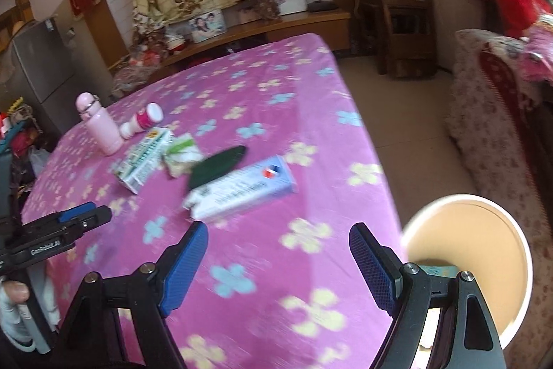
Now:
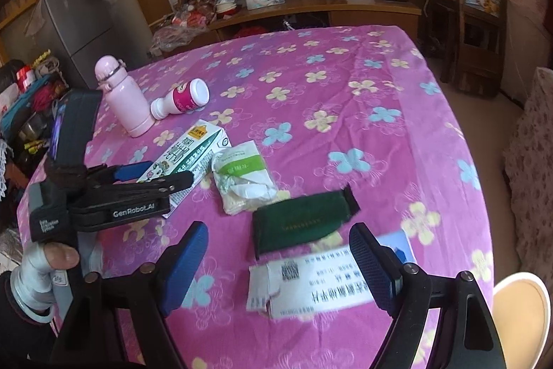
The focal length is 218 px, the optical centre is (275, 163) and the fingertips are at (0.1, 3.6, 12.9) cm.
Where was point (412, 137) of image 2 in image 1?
[299, 106]
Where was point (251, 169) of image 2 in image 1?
[185, 146]
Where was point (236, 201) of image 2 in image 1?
[177, 166]
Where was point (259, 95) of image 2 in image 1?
[196, 107]
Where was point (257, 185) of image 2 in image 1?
[189, 153]
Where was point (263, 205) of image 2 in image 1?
[194, 166]
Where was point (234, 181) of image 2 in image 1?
[175, 155]
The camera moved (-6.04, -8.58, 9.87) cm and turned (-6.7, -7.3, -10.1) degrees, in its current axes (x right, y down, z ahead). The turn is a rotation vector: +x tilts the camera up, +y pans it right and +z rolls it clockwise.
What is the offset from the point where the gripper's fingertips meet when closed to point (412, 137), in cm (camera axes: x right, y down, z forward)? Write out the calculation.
Match in image 1: (299, 106)
Lens distortion: too large to triangulate
Depth ~ 21.4 cm
Right of the camera ~ 15.7 cm
Down from the camera ~ -3.0 cm
From the fingertips = (right, down, depth) - fingertips = (15.7, -3.0, 21.4) - (0.1, 3.6, 12.9) = (15.6, -6.6, 8.5) cm
Is that point where the fingertips would close? no
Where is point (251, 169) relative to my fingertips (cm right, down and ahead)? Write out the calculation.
Match in image 1: (185, 146)
Lens distortion: small
Without the rotation = (185, 146) rotated by (6.7, 7.3, 10.1) degrees = (221, 108)
Disparity in y = 108 - 169 = -61 px
Pixels from centre = 108 - 163 = -55 px
Depth = (focal length * move down - pixels from centre * move ahead) / disparity = (218 * (-8.58) - (-55) * 9.87) / (-61) = (-1870.44 - (-542.85)) / (-61) = -1327.59 / (-61) = 21.8 cm
Right of the camera = (x - centre x) * depth / focal length = (251 - 275) * 21.8 / 218 = -2.4 cm
Down from the camera = (y - centre y) * depth / focal length = (169 - 163) * 21.8 / 218 = 0.6 cm
From the fingertips = (right, down, depth) - fingertips = (-2.4, 0.6, 21.8) - (0.1, 3.6, 12.9) = (-2.5, -3.0, 8.9) cm
Is that point where the fingertips would close? no
